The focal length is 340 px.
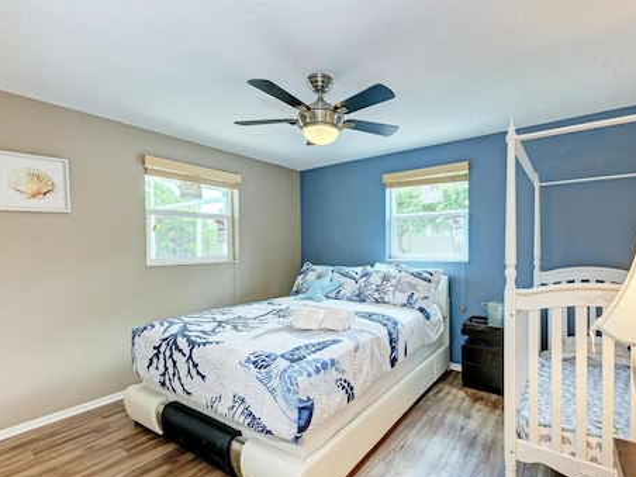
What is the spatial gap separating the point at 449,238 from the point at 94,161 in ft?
11.0

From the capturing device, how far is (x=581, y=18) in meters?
1.54

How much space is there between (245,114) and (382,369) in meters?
2.24

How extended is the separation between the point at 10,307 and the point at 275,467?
2307 mm

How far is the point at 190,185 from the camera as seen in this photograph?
3.77 meters

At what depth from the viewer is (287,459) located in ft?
5.51

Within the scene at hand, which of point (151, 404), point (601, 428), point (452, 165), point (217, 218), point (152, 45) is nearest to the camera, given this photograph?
point (601, 428)

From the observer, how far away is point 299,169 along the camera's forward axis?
4794 mm

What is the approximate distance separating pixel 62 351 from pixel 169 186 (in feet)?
5.43

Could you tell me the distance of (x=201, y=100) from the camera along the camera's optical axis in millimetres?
2679

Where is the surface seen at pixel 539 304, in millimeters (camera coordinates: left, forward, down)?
(-1097, 1547, 327)

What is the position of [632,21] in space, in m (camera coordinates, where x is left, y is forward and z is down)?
(-1.57, 1.53, -1.08)

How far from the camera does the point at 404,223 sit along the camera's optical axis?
12.6 feet

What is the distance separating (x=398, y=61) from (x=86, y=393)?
3.47 m

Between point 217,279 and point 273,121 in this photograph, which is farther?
point 217,279

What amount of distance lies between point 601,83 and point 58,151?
13.2 ft

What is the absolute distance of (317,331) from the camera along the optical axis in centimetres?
229

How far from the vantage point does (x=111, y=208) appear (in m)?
3.20

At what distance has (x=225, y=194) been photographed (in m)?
4.06

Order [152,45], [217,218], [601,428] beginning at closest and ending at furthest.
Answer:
[601,428] < [152,45] < [217,218]

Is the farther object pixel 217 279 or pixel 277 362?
pixel 217 279

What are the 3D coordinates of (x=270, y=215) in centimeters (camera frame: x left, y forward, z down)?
(57, 449, -28)
